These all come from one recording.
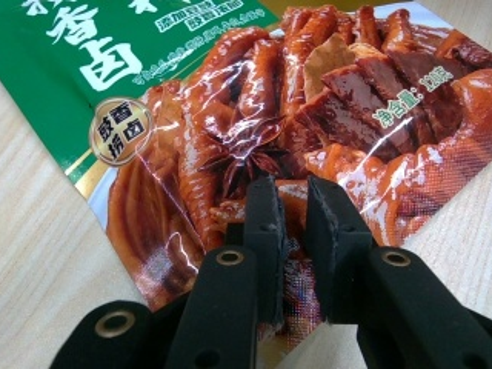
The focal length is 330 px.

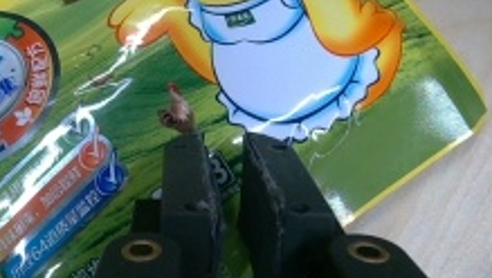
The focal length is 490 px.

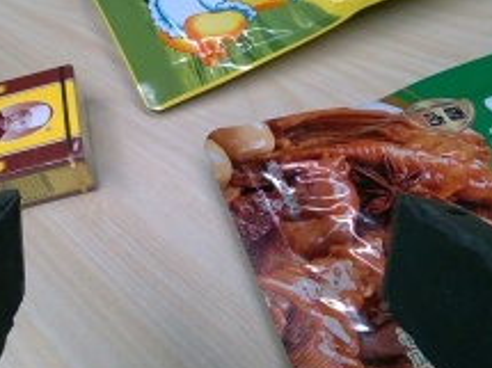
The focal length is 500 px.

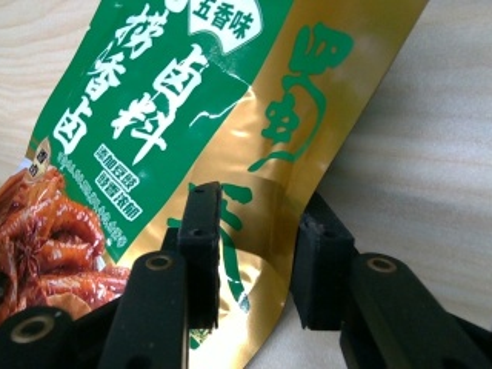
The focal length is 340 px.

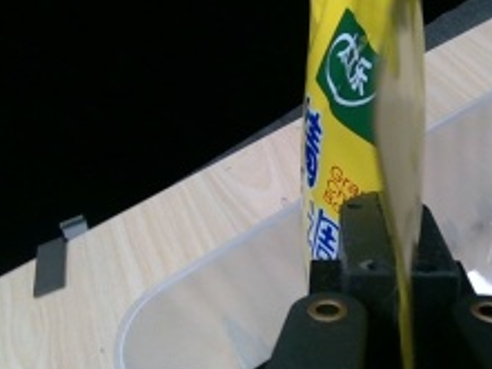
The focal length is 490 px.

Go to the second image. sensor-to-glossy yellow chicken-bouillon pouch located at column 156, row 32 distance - 117 millimetres.
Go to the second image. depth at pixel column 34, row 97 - 107 millimetres.
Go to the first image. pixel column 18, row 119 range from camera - 135 millimetres.
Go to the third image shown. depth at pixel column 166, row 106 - 227 millimetres.
